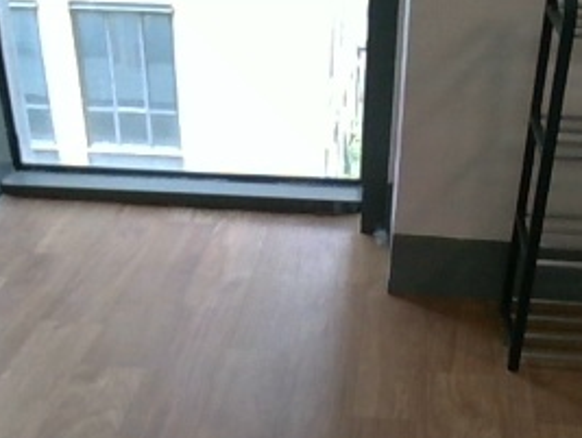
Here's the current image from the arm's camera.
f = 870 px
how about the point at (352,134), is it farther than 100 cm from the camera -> yes
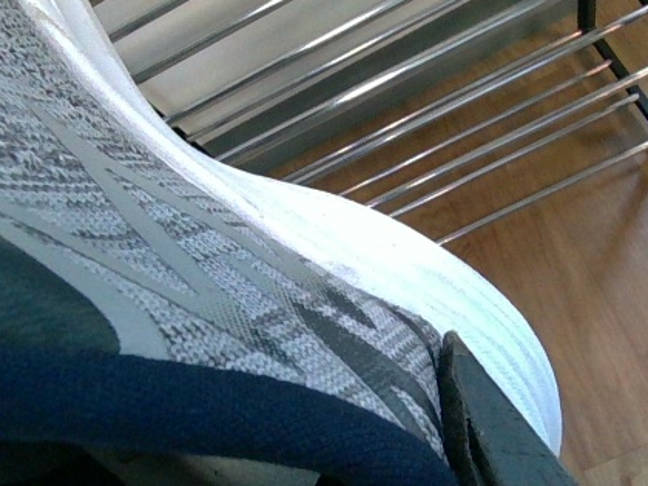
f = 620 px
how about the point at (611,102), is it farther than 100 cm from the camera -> no
